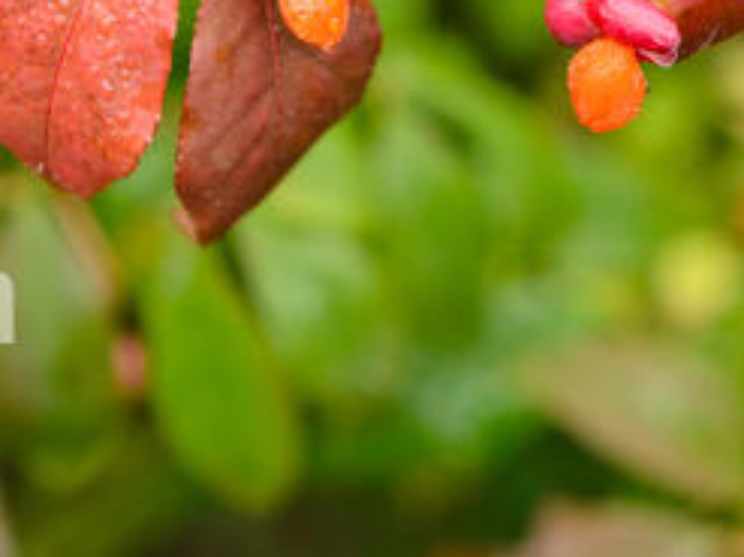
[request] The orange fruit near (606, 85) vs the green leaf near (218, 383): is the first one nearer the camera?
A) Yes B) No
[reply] A
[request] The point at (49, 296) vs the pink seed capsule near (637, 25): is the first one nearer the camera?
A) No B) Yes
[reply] A
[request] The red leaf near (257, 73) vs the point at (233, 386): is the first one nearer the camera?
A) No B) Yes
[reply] B
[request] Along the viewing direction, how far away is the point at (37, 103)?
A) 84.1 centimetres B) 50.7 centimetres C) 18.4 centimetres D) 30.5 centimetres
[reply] C
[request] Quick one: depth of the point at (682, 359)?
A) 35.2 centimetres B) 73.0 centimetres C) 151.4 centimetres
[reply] A
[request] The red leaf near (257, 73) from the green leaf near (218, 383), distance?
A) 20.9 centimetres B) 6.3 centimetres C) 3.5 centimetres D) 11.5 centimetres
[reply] D
